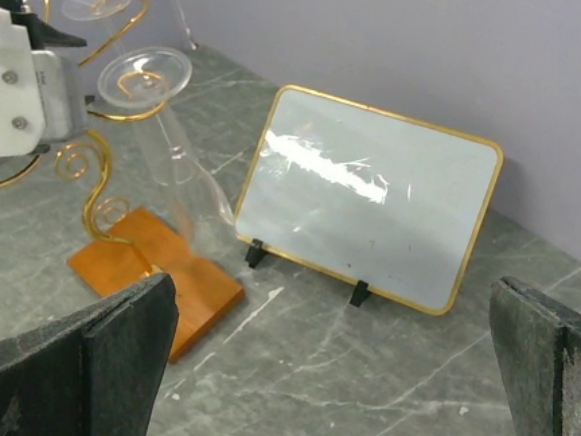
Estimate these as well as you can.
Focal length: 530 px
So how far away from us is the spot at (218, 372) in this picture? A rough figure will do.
Roughly 24 in.
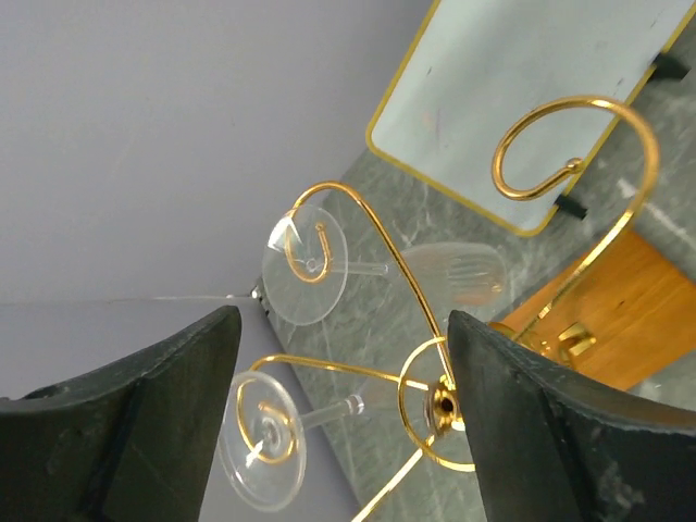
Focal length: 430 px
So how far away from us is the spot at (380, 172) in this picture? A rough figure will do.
Roughly 24 in.
